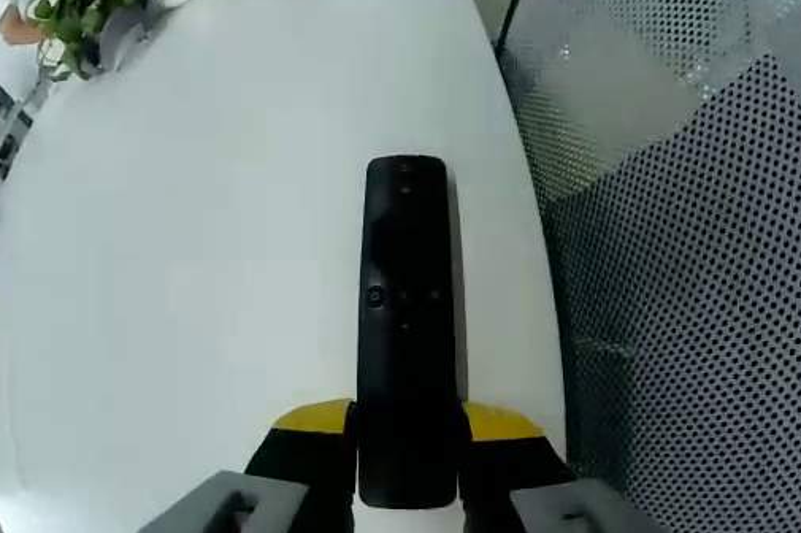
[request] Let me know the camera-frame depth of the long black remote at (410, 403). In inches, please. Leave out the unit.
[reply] 4.2
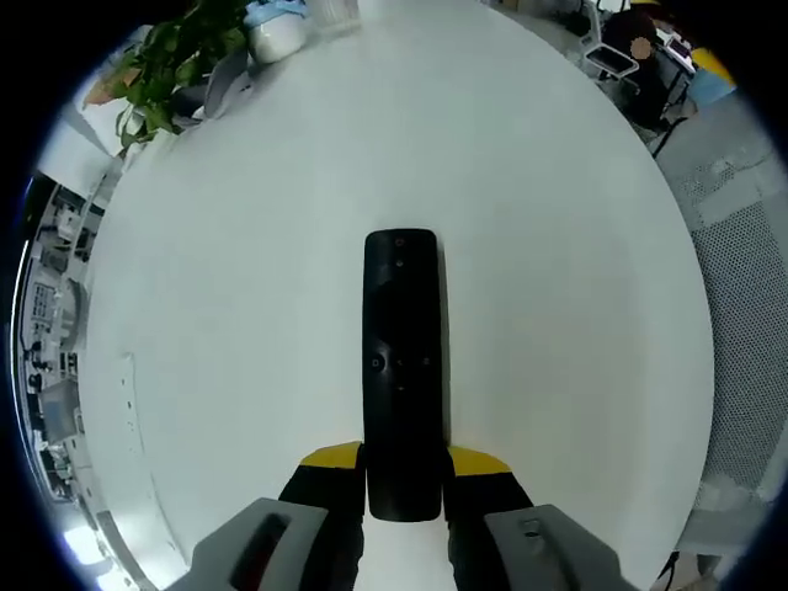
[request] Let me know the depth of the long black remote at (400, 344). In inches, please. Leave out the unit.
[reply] 4.4
